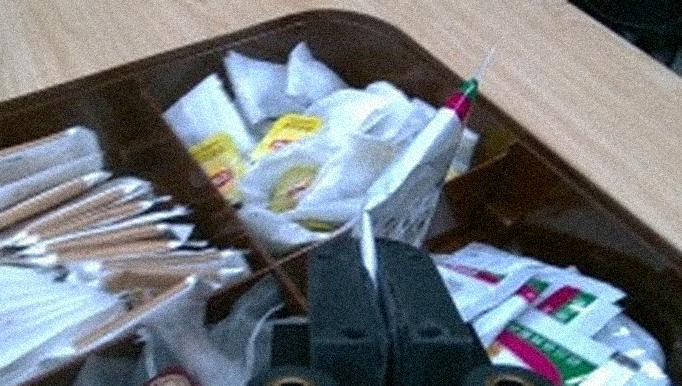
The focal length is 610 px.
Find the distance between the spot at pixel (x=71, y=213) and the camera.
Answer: I'd say 248 mm.
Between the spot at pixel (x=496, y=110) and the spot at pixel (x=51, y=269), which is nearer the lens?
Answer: The spot at pixel (x=51, y=269) is closer to the camera.
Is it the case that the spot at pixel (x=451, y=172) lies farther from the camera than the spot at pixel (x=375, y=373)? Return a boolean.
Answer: true
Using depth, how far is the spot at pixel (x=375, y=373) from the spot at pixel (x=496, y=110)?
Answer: Just about 221 mm.
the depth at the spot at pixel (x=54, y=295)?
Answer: 201 mm from the camera.
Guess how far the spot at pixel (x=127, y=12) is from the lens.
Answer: 422 mm or so.
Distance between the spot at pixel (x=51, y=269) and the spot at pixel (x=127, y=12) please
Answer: That's roughly 264 mm.
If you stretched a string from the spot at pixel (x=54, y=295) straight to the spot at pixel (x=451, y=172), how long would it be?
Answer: My estimate is 184 mm.
